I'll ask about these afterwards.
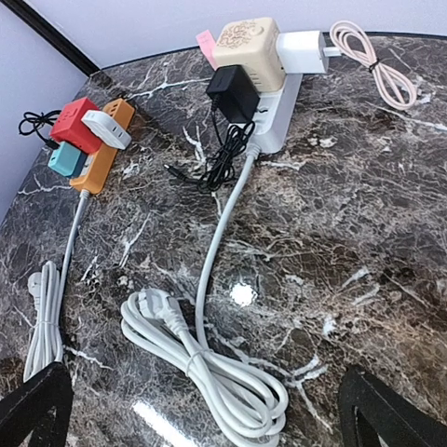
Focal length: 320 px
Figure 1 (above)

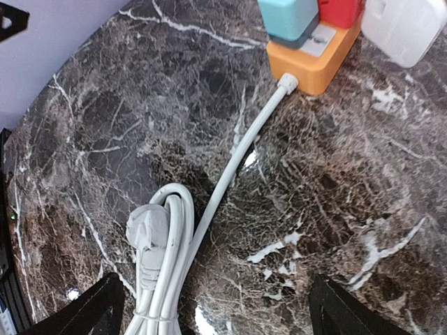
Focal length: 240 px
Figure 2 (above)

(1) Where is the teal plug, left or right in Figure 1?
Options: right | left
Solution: left
